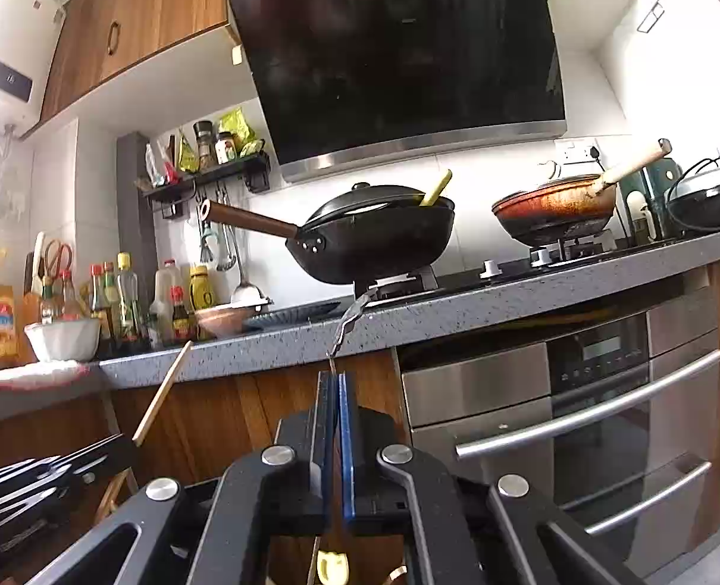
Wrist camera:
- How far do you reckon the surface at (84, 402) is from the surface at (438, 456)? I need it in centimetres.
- My estimate is 53.9 cm.
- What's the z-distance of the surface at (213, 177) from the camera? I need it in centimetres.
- 99.2 cm from the camera.
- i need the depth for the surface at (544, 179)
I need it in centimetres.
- Approximately 75.6 cm.
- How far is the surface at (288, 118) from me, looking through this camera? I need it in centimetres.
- 90.9 cm, roughly.
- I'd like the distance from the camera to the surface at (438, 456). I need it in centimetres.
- 44.8 cm or so.
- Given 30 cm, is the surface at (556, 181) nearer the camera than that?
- No
